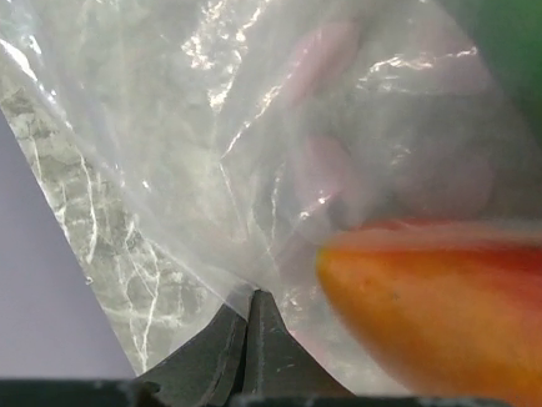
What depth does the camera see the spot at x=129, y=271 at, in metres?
0.215 m
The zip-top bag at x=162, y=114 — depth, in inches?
6.7 in
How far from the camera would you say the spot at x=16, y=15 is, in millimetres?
173 mm
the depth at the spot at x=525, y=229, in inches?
5.8 in
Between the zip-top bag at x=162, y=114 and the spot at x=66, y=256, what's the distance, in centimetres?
10.0 cm
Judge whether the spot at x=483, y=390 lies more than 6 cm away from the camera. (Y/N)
Y
